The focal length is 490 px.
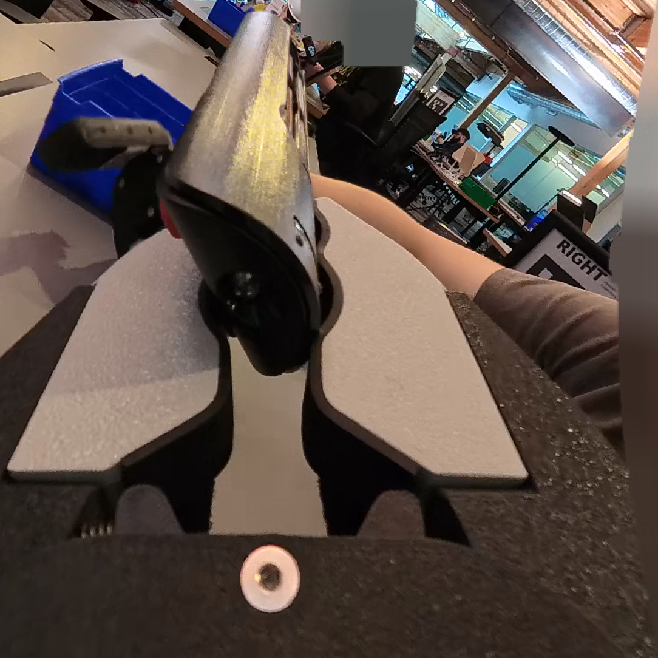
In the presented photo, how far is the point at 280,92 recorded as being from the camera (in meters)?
0.108

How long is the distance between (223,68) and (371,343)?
81mm

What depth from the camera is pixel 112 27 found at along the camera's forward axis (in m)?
1.108

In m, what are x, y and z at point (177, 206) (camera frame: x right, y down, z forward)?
(-0.022, -0.018, 0.067)

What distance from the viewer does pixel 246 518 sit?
390mm

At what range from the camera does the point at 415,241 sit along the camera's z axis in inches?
22.55

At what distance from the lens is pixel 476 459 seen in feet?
0.237

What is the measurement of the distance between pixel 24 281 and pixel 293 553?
402mm

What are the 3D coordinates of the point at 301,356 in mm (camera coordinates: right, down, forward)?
(-5, 4, 92)

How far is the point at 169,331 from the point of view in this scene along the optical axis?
0.273ft

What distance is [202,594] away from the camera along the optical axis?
53 mm

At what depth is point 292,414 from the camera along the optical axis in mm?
515

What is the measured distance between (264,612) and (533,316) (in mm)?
499

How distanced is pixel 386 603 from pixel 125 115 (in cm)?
70.3

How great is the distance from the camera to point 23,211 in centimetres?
42.1

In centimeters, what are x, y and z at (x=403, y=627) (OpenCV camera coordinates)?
(0.6, 2.7, 5.4)
